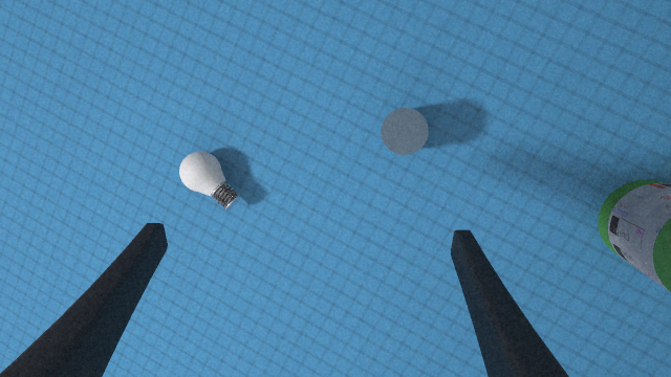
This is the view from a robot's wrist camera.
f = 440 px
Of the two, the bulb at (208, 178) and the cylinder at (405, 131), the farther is the bulb.
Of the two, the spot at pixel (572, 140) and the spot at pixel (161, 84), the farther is the spot at pixel (161, 84).
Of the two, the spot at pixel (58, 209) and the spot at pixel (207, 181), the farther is the spot at pixel (58, 209).
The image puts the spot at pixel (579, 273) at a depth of 26.5 centimetres.
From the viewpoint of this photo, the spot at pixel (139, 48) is 30.0 centimetres away.
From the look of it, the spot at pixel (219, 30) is 28.7 centimetres from the camera.
